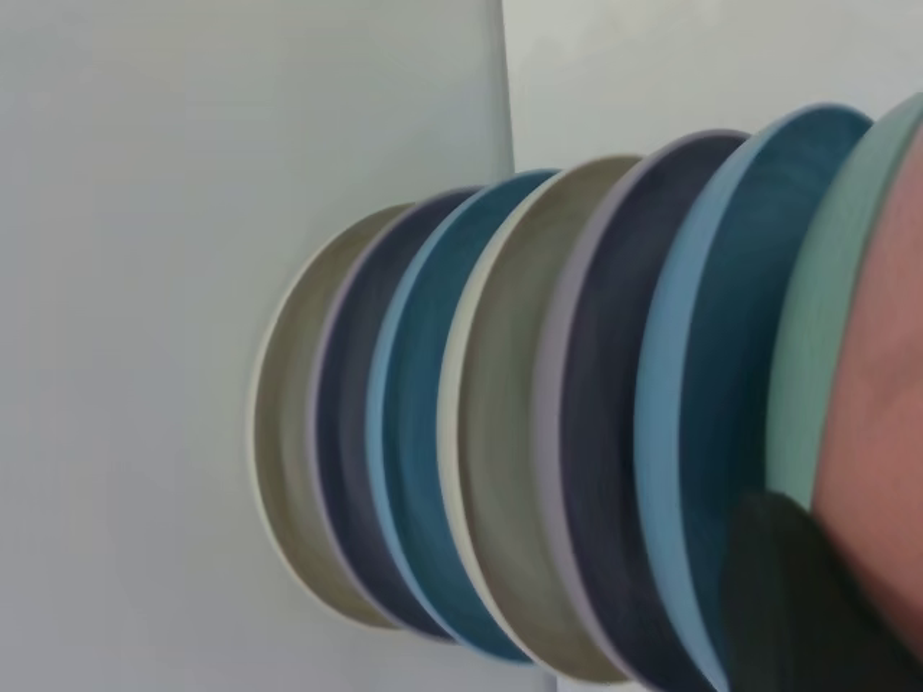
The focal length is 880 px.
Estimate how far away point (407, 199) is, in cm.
44.8
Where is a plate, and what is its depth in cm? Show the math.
Location: (716, 306)
Edges: (663, 600), (784, 119)
Apparent span = √((784 − 663)² + (600 − 119)²) = 496 px
Real span ≈ 13.7 cm
Distance = focal length × real span ÷ apparent span = 880 × 13.7 ÷ 496 = 24.3 cm
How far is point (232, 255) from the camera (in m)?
0.386
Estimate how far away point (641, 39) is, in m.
0.435
